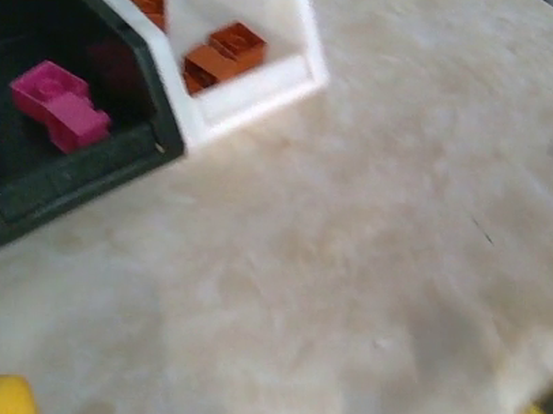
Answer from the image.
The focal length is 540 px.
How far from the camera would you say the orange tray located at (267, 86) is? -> about 34.9 centimetres
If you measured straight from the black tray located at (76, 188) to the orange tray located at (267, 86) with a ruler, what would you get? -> about 13.6 centimetres
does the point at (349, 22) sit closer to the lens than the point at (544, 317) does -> no
